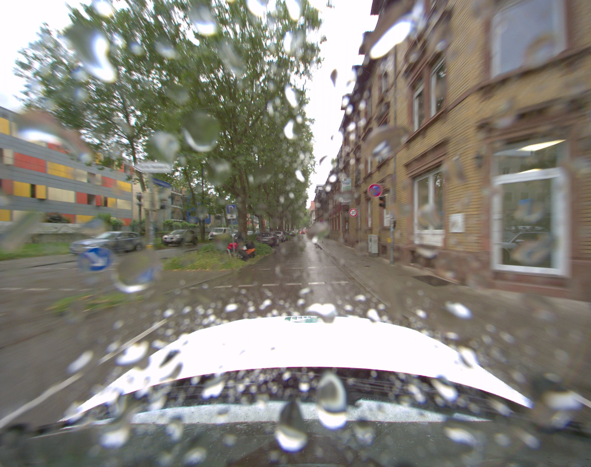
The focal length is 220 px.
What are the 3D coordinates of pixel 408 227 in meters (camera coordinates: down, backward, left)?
(-0.17, -8.72, -4.31)

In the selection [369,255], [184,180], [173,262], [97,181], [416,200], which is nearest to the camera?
[184,180]

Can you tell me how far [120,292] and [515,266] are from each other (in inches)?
383

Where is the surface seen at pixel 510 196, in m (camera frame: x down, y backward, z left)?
(-0.84, -5.31, -5.06)

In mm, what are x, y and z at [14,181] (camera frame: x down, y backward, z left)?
(-4697, -20678, 26655)

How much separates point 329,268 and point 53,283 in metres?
8.10

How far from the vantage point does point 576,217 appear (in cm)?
439

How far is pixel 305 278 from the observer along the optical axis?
7.55 m

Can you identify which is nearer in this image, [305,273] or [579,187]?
[579,187]

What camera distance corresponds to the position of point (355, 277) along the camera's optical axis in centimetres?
753

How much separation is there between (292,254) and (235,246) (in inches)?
169

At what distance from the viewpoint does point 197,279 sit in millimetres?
7867

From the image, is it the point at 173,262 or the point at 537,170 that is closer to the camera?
the point at 537,170

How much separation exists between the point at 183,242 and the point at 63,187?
3086 cm

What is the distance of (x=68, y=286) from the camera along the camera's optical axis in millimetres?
5100

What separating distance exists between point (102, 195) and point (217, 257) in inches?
1187

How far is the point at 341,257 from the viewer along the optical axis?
12.8 metres

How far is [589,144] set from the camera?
4308 mm

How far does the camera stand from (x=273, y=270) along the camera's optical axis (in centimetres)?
927

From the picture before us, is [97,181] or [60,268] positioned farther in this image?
[97,181]

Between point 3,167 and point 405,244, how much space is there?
34231 mm

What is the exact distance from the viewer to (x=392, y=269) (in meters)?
8.21

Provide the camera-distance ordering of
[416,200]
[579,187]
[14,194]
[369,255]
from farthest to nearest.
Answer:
[14,194], [369,255], [416,200], [579,187]
